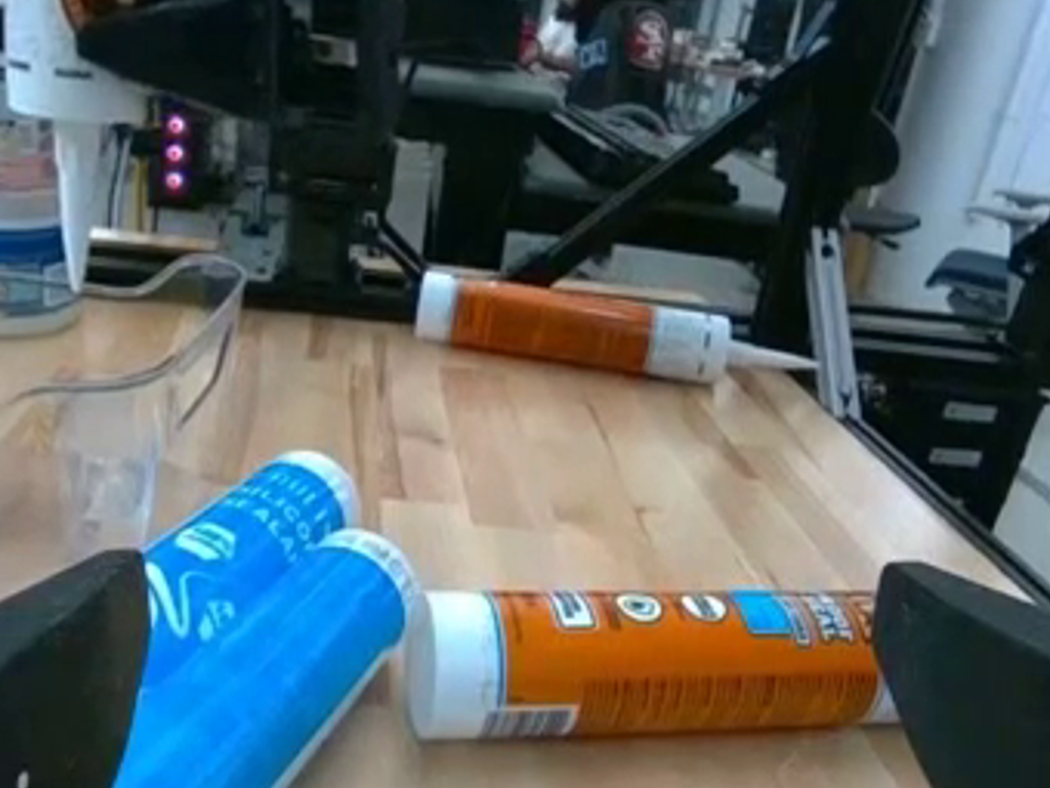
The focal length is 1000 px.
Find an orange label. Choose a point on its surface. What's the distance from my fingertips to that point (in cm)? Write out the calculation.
Where the fingertips would meet: at (527, 602), depth ≈ 11.0 cm
Orange label: at (628, 662), depth ≈ 32.2 cm
Ahead = object depth - fingertip depth = 32.2 - 11.0 = 21.2 cm
Right of the fingertips ≈ 5.2 cm
Down from the fingertips ≈ 5.7 cm
Total distance = √(ahead² + right² + down²) = √(21.2² + 5.2² + 5.7²) = 22.6 cm
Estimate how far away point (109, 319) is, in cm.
64.2
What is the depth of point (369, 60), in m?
0.36
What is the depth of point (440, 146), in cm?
103.7
